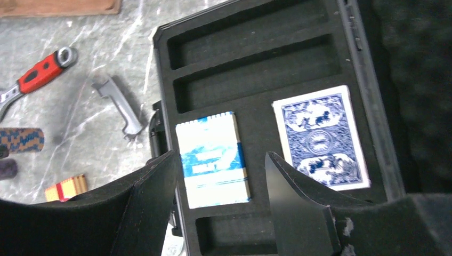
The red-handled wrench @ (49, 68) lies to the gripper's left.
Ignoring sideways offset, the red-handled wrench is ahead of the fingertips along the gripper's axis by 24.2 cm.
